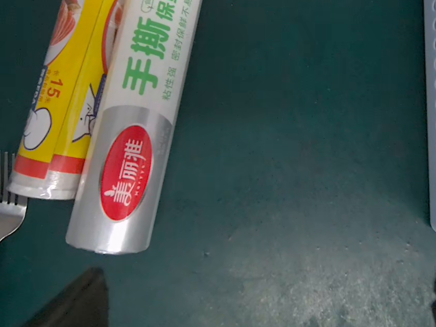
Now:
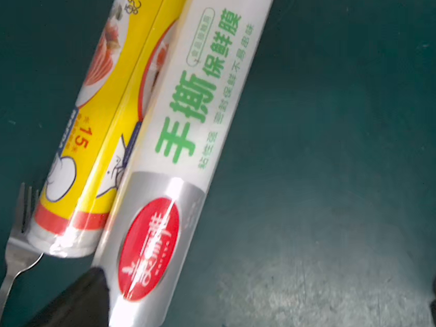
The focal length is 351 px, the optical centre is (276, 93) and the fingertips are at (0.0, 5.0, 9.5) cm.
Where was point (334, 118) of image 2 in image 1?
[276, 54]
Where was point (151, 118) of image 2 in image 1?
[115, 65]
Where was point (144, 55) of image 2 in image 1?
[102, 13]
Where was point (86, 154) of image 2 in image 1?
[59, 103]
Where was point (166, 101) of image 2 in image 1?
[126, 45]
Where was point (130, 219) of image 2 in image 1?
[106, 148]
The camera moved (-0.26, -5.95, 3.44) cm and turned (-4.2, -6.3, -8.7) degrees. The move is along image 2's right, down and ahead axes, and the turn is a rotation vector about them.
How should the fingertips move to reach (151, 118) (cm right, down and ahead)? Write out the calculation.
Same point in image 1: (115, 65)
Lens distortion: small
Corrected for the turn = (115, 65) rotated by (4.2, 6.3, 8.7) degrees = (166, 20)
Disparity in y = 20 − 118 = -98 px
Pixels from centre = 20 − 93 = -73 px
Depth = (focal length × move down − pixels from centre × move ahead) / disparity = (351 × (-5.95) − (-73) × 3.44) / (-98) = (-2088.45 − (-251.12)) / (-98) = -1837.33 / (-98) = 18.7 cm
Right of the camera = (x − centre x) × depth / focal length = (151 − 276) × 18.7 / 351 = -6.7 cm
Down from the camera = (y − centre y) × depth / focal length = (118 − 93) × 18.7 / 351 = 1.3 cm
From the fingertips = (right, down, depth) − fingertips = (-6.7, 1.3, 18.7) − (0.0, 5.0, 9.5) = (-6.7, -3.7, 9.2) cm
Between the fingers? no
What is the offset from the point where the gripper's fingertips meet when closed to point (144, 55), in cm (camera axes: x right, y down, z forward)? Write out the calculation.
Same point in image 1: (102, 13)
Lens distortion: small
Corrected for the turn = (102, 13) rotated by (4.2, 6.3, 8.7) degrees = (160, -32)
Disparity in y = -32 − 55 = -87 px
Pixels from centre = -32 − 93 = -125 px
Depth = (focal length × move down − pixels from centre × move ahead) / disparity = (351 × (-5.95) − (-125) × 3.44) / (-87) = (-2088.45 − (-430)) / (-87) = -1658.45 / (-87) = 19.1 cm
Right of the camera = (x − centre x) × depth / focal length = (144 − 276) × 19.1 / 351 = -7.2 cm
Down from the camera = (y − centre y) × depth / focal length = (55 − 93) × 19.1 / 351 = -2.1 cm
From the fingertips = (right, down, depth) − fingertips = (-7.2, -2.1, 19.1) − (0.0, 5.0, 9.5) = (-7.2, -7.1, 9.6) cm
Between the fingers? no
